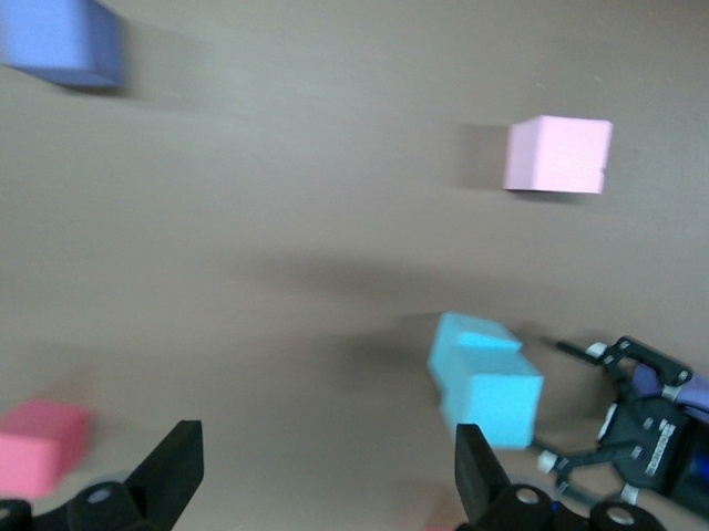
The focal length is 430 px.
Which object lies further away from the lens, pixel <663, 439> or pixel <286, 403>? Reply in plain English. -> Measured from the camera, the farther of pixel <663, 439> and pixel <286, 403> is pixel <286, 403>.
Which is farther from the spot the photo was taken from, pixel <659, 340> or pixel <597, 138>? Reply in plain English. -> Between pixel <659, 340> and pixel <597, 138>, the object deeper in the scene is pixel <659, 340>.
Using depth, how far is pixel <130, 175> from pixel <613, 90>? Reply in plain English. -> The direct distance between pixel <130, 175> and pixel <613, 90> works out to 46.2 cm.
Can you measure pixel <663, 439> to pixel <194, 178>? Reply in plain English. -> The straight-line distance between pixel <663, 439> and pixel <194, 178> is 46.8 cm.
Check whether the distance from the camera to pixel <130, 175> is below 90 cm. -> yes
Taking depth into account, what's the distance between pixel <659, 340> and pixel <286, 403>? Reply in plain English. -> Pixel <286, 403> lies at a distance from pixel <659, 340> of about 41.1 cm.
